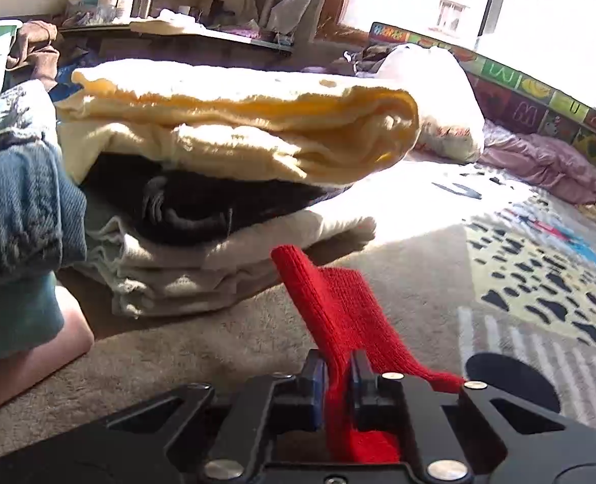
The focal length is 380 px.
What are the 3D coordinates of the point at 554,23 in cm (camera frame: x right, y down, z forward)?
(112.0, -104.2, 121.5)

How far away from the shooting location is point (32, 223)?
0.330 feet

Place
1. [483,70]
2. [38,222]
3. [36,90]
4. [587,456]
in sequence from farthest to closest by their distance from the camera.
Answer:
[483,70] > [36,90] > [38,222] > [587,456]

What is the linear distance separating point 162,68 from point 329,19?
63.04 inches

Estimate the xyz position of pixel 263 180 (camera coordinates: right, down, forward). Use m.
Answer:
(-0.021, -0.038, 0.230)

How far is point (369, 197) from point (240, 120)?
28.0 cm

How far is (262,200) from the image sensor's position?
0.24m

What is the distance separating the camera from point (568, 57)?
1249mm

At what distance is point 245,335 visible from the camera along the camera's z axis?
0.678 feet

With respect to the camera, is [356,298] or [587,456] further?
[356,298]

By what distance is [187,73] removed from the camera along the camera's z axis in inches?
9.29

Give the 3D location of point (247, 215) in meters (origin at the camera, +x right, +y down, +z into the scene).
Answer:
(-0.031, -0.016, 0.231)

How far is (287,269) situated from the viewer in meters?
0.16

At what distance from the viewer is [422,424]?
0.07 m

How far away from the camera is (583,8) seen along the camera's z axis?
1.12 meters

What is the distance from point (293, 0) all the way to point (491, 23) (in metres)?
0.88

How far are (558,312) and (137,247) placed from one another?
14.87 inches

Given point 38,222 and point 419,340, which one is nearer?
point 38,222

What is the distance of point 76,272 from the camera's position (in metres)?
0.21

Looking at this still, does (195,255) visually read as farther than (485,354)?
No

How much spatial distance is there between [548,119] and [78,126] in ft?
5.58

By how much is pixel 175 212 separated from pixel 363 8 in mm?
1716

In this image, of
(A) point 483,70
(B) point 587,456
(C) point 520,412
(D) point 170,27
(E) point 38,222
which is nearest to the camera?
(B) point 587,456
